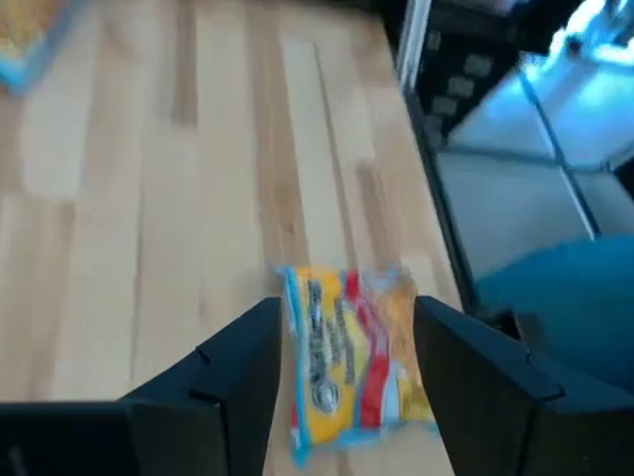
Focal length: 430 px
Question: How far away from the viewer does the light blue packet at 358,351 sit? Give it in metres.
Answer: 0.298

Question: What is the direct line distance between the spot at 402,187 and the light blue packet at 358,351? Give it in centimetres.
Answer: 19.9

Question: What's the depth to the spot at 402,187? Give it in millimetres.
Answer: 438

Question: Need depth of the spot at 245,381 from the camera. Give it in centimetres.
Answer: 6.8

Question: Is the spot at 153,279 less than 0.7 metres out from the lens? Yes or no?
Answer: yes

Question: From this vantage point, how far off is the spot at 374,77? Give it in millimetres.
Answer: 507

